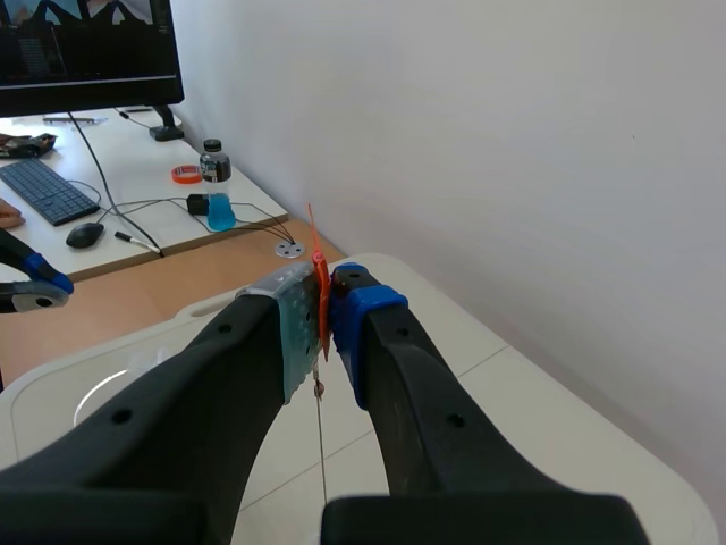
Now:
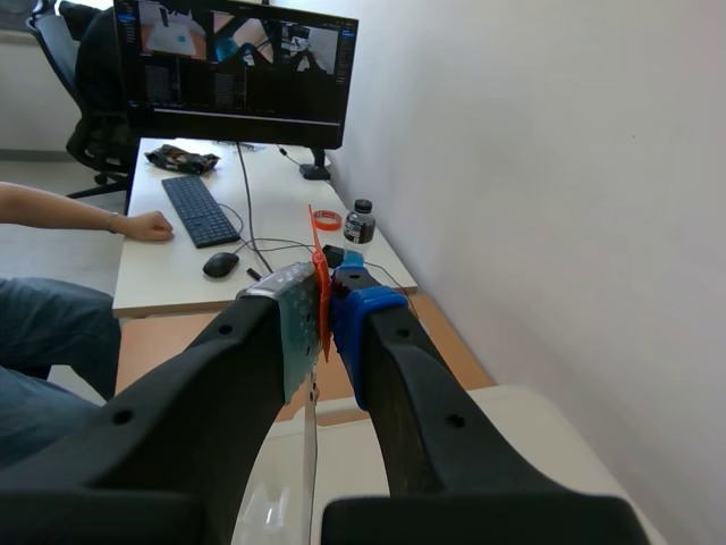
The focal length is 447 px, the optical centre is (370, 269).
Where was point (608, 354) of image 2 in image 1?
[438, 214]
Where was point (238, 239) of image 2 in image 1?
[98, 208]
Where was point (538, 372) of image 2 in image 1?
[396, 251]
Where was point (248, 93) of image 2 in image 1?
[64, 56]
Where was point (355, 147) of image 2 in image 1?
[198, 95]
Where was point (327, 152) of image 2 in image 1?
[172, 108]
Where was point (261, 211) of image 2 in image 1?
[117, 179]
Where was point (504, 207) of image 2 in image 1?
[337, 116]
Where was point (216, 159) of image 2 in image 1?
[52, 138]
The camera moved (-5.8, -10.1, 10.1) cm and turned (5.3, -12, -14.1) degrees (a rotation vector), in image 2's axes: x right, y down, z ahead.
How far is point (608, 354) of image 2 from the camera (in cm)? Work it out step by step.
Same point in image 1: (438, 214)
Lens distortion: small
With the camera's turn undone = (438, 214) rotated by (-5.3, 12, 14.1) degrees = (544, 284)
Shift in y = 284 − 354 = -70 px
Pixels from centre = 284 − 269 = 15 px
Depth = (focal length × move down − pixels from centre × move ahead) / shift = (447 × (-10.1) − 15 × 10.1) / (-70) = (-4514.7 − 151.5) / (-70) = -4666.2 / (-70) = 66.7 cm
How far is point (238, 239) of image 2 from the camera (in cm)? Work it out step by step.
Same point in image 1: (98, 208)
Lens distortion: small
With the camera's turn undone = (98, 208) rotated by (-5.3, 12, 14.1) degrees = (230, 206)
Shift in y = 206 − 239 = -33 px
Pixels from centre = 206 − 269 = -63 px
Depth = (focal length × move down − pixels from centre × move ahead) / shift = (447 × (-10.1) − (-63) × 10.1) / (-33) = (-4514.7 − (-636.3)) / (-33) = -3878.4 / (-33) = 117.5 cm
